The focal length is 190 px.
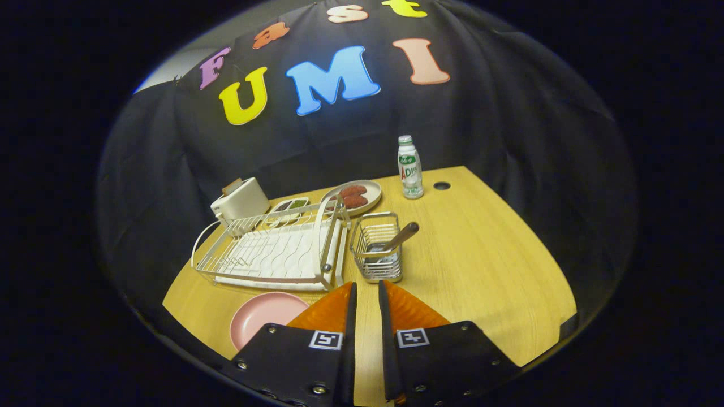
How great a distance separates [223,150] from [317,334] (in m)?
1.05

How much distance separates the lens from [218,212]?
50.5 centimetres

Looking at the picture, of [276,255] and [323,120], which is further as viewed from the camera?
[323,120]

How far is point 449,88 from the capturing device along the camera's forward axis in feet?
1.66

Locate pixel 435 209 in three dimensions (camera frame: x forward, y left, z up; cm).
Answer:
(45.8, -17.6, 0.5)

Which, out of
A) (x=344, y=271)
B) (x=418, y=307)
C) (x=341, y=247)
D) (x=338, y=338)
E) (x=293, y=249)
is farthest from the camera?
(x=293, y=249)

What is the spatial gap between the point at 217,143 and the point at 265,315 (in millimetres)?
967

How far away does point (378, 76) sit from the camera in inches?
20.02

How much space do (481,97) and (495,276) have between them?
757mm

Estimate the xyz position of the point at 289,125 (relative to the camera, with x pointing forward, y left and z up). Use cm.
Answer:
(65.0, 32.7, 41.2)

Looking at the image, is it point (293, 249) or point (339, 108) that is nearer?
point (293, 249)

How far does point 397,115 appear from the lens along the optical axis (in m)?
0.60

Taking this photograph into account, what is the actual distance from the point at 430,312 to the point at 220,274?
0.46 meters

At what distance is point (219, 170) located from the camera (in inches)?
29.76

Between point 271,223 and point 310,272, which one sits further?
point 271,223

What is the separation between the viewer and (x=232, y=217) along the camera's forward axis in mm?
521

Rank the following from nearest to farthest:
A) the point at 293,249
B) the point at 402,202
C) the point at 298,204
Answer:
the point at 293,249
the point at 402,202
the point at 298,204

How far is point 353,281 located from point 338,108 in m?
0.67

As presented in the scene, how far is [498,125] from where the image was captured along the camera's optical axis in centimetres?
56.6

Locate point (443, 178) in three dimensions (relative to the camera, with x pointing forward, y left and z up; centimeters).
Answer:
(62.6, -27.8, 13.6)

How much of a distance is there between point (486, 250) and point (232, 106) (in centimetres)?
113.1

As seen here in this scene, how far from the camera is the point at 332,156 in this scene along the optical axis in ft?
2.37

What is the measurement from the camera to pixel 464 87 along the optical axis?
492 mm
